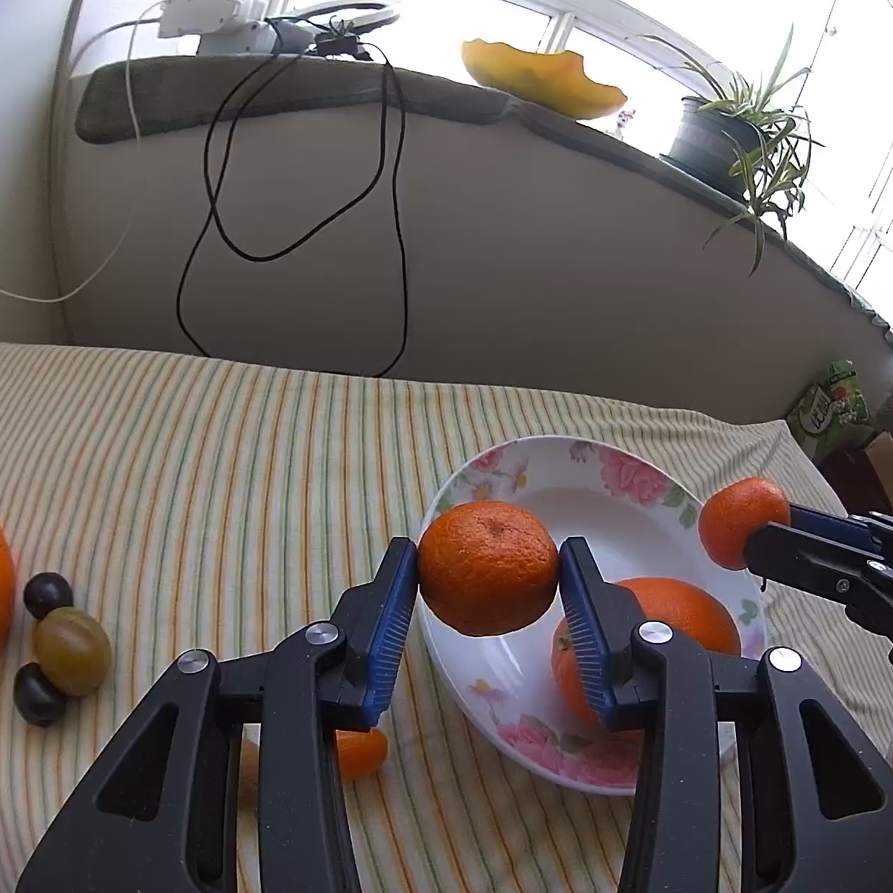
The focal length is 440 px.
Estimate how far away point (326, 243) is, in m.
0.373
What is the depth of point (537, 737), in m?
0.125
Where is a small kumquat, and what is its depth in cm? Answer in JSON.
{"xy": [359, 753], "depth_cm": 11.1}
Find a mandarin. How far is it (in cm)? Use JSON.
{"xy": [489, 577], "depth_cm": 10.3}
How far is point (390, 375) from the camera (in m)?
0.502
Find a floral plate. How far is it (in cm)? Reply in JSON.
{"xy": [534, 462], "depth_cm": 22.2}
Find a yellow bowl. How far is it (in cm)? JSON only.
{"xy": [542, 74], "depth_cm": 30.1}
